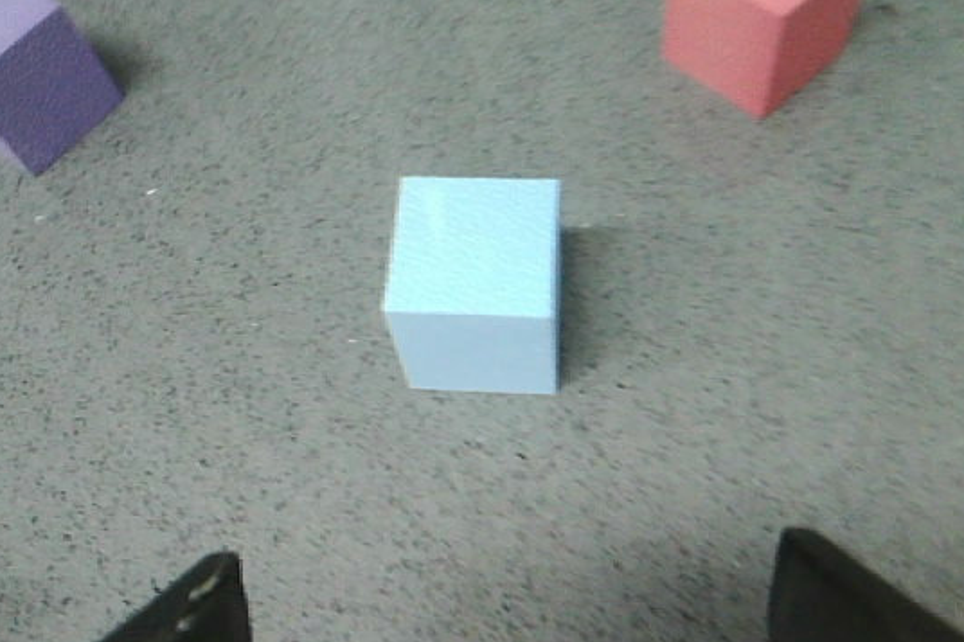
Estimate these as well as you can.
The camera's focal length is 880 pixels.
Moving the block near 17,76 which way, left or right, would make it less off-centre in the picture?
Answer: right
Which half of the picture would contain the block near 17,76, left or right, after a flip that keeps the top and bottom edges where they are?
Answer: right
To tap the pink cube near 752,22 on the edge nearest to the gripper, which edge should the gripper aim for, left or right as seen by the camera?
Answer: left
